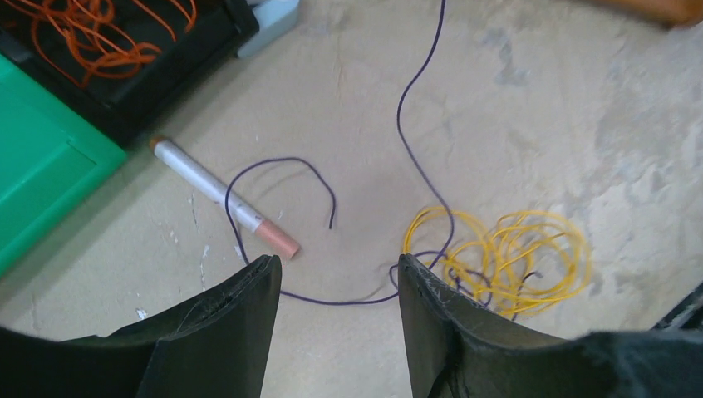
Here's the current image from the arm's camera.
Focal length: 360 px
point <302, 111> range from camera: 27.3 centimeters.
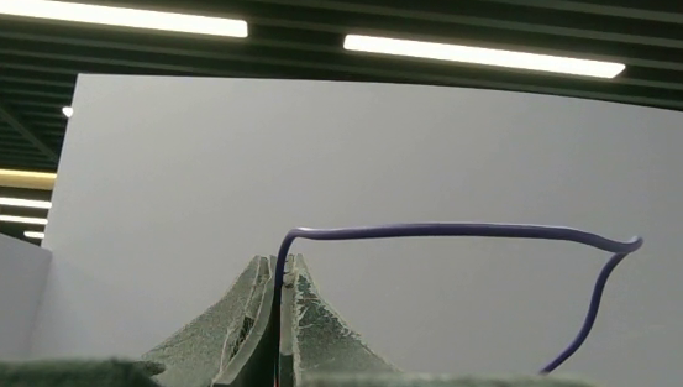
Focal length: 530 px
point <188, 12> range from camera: 216.3 centimeters.
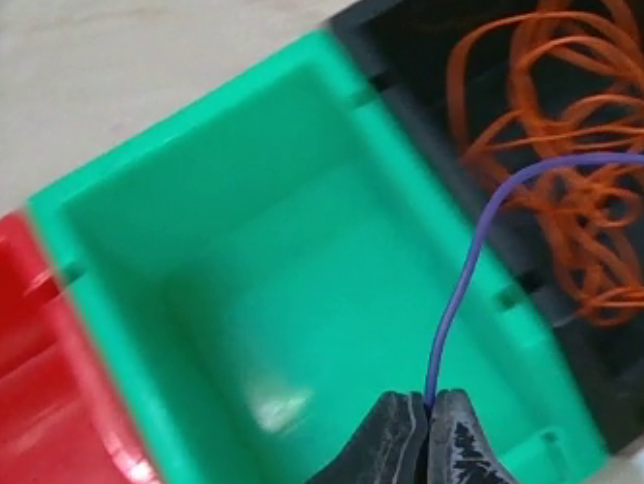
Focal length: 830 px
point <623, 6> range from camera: 31.8 centimeters.
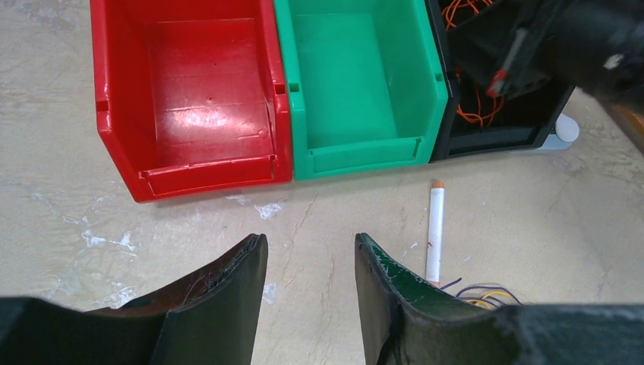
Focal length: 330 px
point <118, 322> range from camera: 4.2 centimeters.
